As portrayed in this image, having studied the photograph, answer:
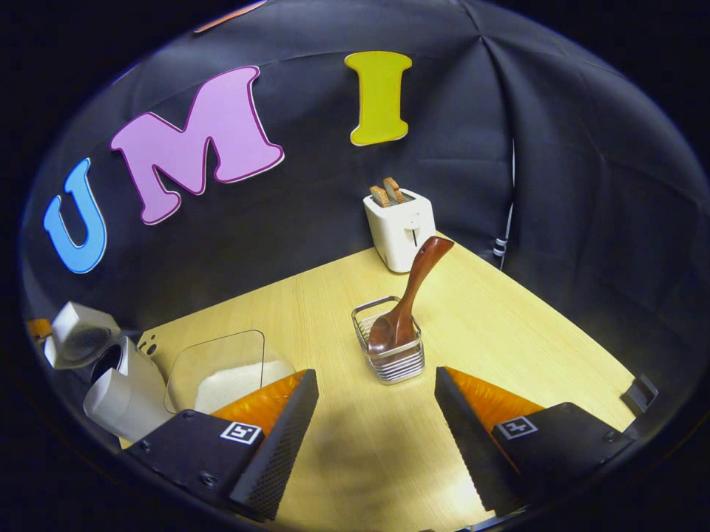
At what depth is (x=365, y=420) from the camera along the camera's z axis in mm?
256

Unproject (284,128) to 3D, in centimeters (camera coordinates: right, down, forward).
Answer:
(-15.2, -32.6, 40.8)

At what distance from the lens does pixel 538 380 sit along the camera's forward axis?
0.700 feet

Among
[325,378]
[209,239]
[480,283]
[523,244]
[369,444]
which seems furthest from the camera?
[523,244]

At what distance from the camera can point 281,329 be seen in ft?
1.59

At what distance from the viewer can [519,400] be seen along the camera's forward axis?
0.08m

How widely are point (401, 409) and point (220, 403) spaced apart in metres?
0.29

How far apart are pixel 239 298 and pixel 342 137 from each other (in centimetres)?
56.8

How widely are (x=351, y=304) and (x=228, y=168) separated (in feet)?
1.41

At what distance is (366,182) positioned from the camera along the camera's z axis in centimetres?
57.7

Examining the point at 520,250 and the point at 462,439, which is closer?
the point at 462,439

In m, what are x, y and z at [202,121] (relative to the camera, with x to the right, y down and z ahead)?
(-0.313, -0.332, 0.315)

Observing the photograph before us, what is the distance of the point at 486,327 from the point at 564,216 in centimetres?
42.7

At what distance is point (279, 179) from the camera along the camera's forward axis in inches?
19.40

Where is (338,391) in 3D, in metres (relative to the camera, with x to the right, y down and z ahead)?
(-0.027, 0.213, 0.311)

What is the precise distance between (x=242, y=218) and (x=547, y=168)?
78.0cm

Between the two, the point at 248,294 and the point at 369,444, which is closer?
the point at 369,444

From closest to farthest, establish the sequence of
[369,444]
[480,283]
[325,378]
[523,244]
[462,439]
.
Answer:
1. [462,439]
2. [369,444]
3. [325,378]
4. [480,283]
5. [523,244]

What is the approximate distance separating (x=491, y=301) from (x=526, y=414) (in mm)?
364

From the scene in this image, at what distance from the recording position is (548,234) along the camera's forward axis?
49.0cm

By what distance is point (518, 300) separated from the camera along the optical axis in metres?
0.36

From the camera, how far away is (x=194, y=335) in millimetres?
530

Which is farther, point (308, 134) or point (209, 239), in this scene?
point (209, 239)
